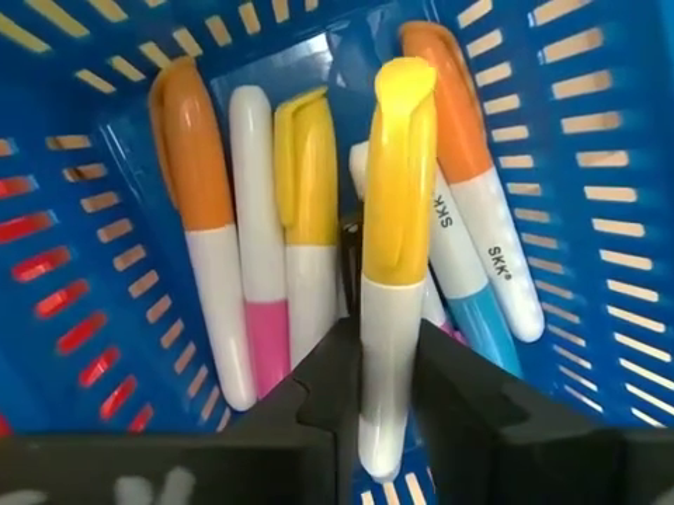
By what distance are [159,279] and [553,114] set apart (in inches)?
3.82

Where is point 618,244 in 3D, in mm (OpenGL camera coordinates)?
(57, 2, -92)

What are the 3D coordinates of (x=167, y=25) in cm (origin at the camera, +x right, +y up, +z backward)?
(-3.2, 4.3, -8.5)

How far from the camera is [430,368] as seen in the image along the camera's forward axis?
84mm

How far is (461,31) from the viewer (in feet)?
0.345

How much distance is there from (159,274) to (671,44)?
0.111 m

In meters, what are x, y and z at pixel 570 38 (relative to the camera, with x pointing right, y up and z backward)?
(0.041, 0.038, -0.080)

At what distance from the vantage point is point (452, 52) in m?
0.106

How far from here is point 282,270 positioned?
4.39 inches

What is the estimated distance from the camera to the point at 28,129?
0.280 ft

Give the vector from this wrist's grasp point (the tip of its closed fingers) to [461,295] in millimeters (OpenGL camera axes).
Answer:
(21, 8, -9)

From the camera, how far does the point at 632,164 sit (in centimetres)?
8.1

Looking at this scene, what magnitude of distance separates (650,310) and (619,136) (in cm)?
3.7

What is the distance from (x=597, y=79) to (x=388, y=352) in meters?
0.062

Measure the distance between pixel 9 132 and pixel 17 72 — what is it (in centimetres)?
1.1

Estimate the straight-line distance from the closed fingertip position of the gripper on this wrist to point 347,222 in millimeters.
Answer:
29

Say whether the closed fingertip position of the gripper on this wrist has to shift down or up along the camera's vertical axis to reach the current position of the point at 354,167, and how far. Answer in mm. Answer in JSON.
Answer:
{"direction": "up", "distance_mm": 40}

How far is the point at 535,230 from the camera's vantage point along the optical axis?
4.46 inches

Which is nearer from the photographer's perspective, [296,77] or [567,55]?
[567,55]

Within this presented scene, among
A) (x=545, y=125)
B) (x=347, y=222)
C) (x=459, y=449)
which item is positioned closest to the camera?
(x=459, y=449)

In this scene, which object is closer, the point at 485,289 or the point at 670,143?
the point at 670,143

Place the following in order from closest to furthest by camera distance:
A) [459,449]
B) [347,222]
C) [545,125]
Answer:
[459,449]
[545,125]
[347,222]

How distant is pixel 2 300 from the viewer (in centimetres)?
6.9

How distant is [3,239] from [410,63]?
0.072m

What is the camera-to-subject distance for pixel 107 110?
4.20 inches

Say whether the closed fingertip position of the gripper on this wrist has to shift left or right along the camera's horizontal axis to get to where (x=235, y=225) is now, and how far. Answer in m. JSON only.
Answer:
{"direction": "left", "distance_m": 0.035}

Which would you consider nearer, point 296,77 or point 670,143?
point 670,143
